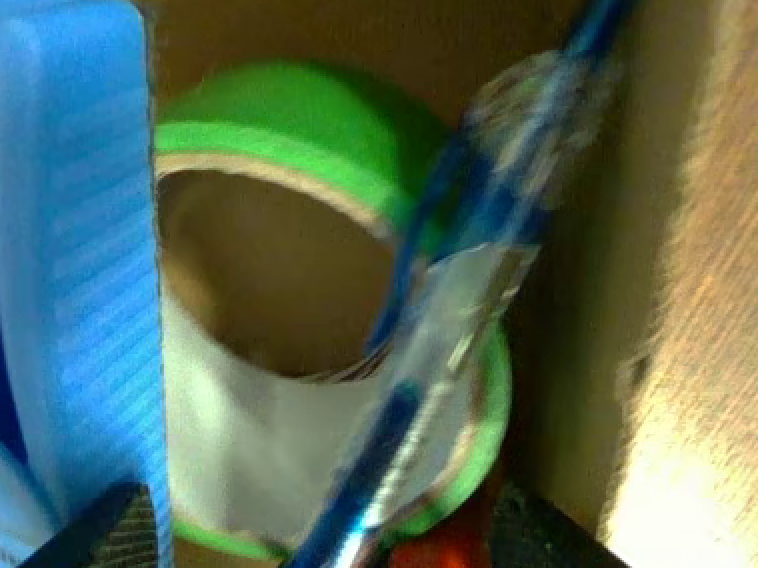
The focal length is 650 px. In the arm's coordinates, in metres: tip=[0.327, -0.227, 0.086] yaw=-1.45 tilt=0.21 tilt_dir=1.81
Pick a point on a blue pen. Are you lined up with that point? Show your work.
Blue pen: pixel (333, 555)
Where the gripper would land: (325, 513)
Gap right in the image ≈ 0.002 m
Gap up in the image ≈ 0.000 m
Image right, in the arm's axes = (cos(yaw), sin(yaw)) = (cos(-1.45), sin(-1.45)) = (0.121, -0.993)
Image up, in the arm's axes = (-sin(yaw), cos(yaw)) = (0.993, 0.121)
Move = gap right × image right + gap up × image up = 0.002 × (0.121, -0.993) + 0.000 × (0.993, 0.121) = (0.000, -0.002) m
Goal = tip + move = (0.327, -0.227) + (0.000, -0.002) = (0.327, -0.229) m
Distance to move = √(0.000² + (-0.002)²) = 0.002 m
Lined up (within 0.02 m)? 0.002 < 0.02, so yes
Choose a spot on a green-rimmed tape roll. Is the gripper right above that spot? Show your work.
Green-rimmed tape roll: pixel (301, 125)
Where the gripper would land: (325, 513)
Gap right in the image ≈ -0.010 m
Gap up in the image ≈ 0.050 m
Image right, in the arm's axes = (cos(yaw), sin(yaw)) = (cos(-1.45), sin(-1.45)) = (0.121, -0.993)
Image up, in the arm's axes = (-sin(yaw), cos(yaw)) = (0.993, 0.121)
Move = gap right × image right + gap up × image up = -0.010 × (0.121, -0.993) + 0.050 × (0.993, 0.121) = (0.048, 0.016) m
Goal = tip + move = (0.327, -0.227) + (0.048, 0.016) = (0.375, -0.211) m
Distance to move = √(0.048² + 0.016²) = 0.051 m
Lined up (within 0.02 m)? 0.051 ≥ 0.02, so no
